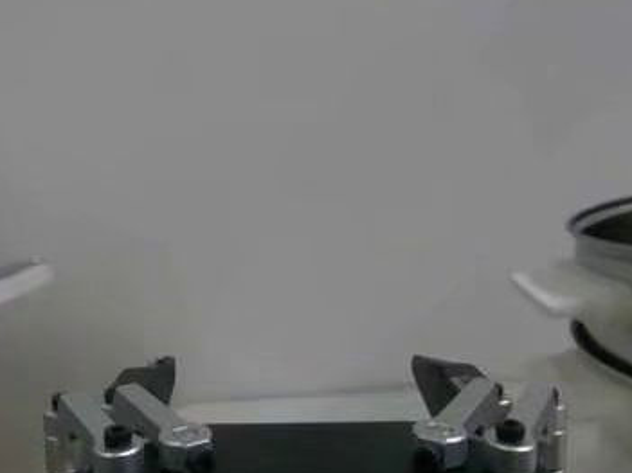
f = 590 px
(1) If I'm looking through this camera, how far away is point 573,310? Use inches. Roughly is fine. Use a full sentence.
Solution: The z-distance from the camera to point 573,310 is 13 in.
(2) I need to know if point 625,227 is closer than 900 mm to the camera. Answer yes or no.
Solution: yes
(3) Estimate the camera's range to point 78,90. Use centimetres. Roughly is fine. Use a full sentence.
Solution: The z-distance from the camera to point 78,90 is 73 cm.
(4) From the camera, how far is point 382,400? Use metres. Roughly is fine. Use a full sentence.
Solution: From the lens, point 382,400 is about 0.70 m away.
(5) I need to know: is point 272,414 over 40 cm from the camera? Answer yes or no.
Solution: yes
